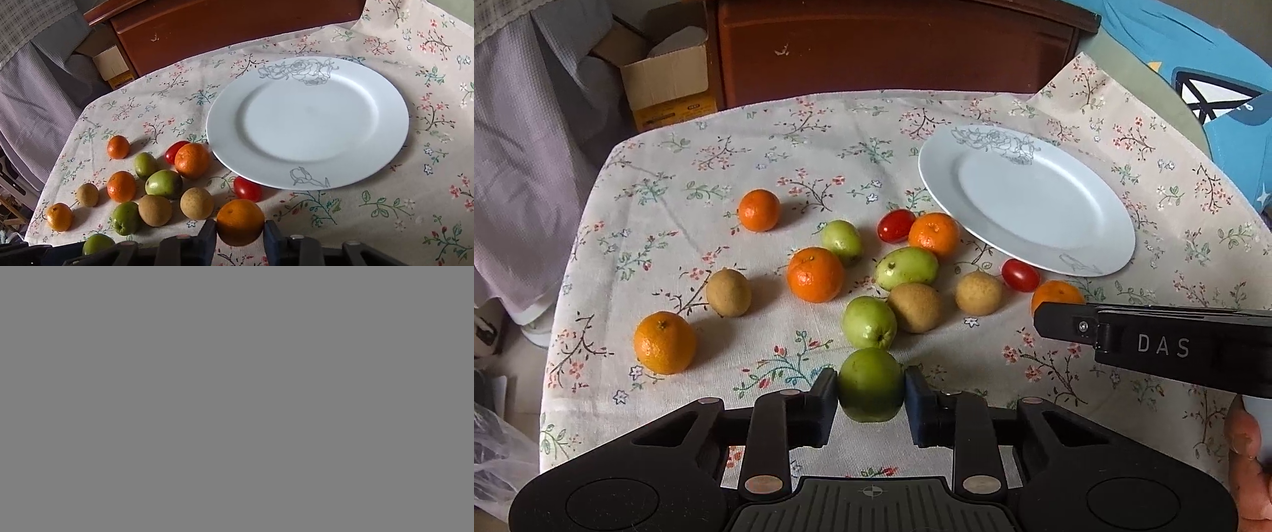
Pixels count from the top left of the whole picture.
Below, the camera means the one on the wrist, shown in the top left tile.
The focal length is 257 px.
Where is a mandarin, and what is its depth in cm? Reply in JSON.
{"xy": [240, 222], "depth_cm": 13.5}
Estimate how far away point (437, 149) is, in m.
0.177
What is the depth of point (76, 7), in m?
0.517
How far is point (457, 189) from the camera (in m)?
0.153
